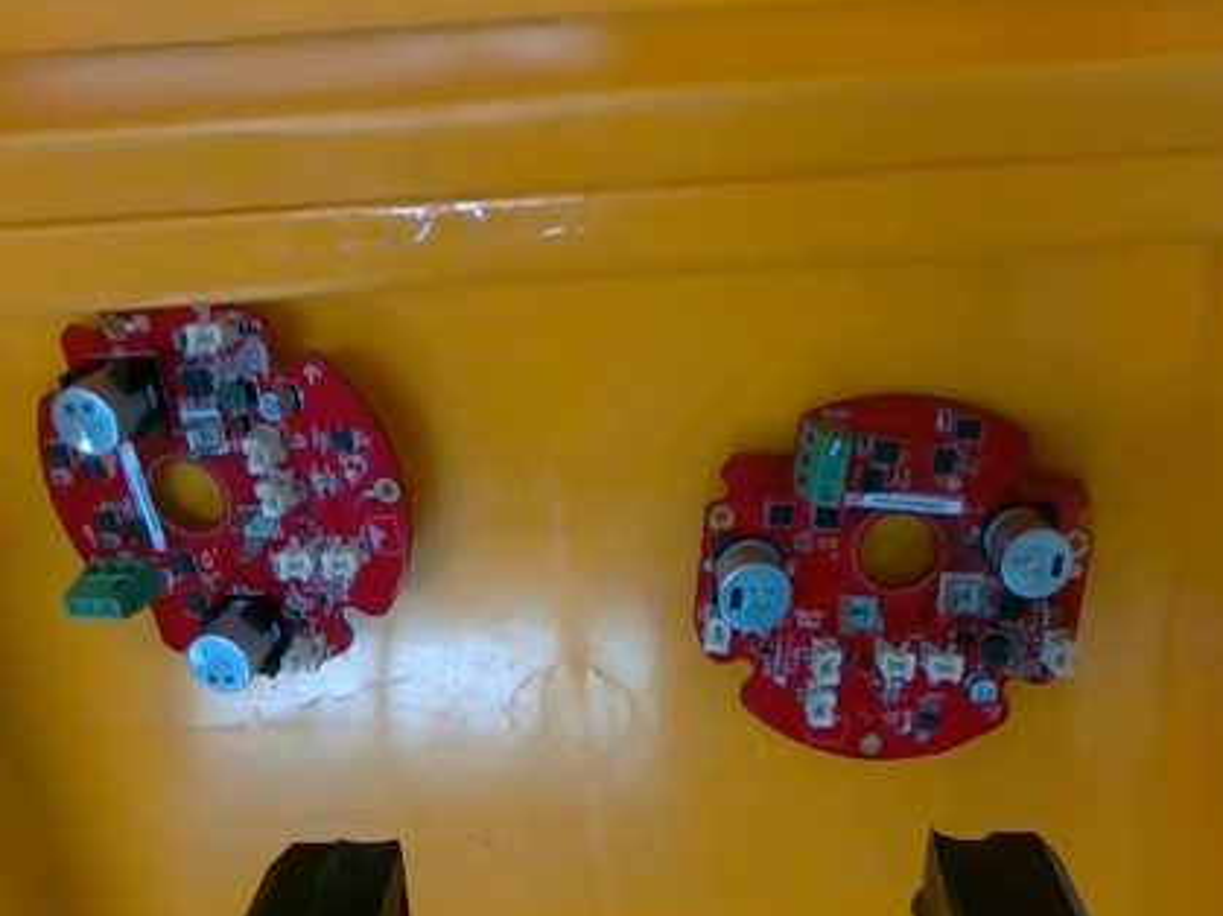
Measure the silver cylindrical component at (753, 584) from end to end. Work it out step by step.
True size ~ 2.0 cm
Edge pixels: (753, 541), (753, 631)
Apparent size = 631 - 541 = 90 px
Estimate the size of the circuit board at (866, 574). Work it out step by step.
True size ~ 9.1 cm
Edge pixels: (701, 553), (1080, 601)
Apparent size = sqrt((1080 - 701)**2 + (601 - 553)**2) = 382 px
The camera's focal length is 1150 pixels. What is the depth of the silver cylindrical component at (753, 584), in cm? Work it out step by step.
Distance = focal length * true size / apparent size = 1150 * 2.0 / 90 = 25.6 cm
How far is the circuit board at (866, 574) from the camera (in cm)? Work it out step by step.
Distance = focal length * true size / apparent size = 1150 * 9.1 / 382 = 27.4 cm
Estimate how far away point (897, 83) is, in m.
0.172
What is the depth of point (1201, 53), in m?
0.173
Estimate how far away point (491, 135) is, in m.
0.176
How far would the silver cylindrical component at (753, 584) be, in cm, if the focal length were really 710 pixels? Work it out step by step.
Distance = focal length * true size / apparent size = 710 * 2.0 / 90 = 15.8 cm
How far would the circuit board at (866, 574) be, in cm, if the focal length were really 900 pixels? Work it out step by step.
Distance = focal length * true size / apparent size = 900 * 9.1 / 382 = 21.4 cm
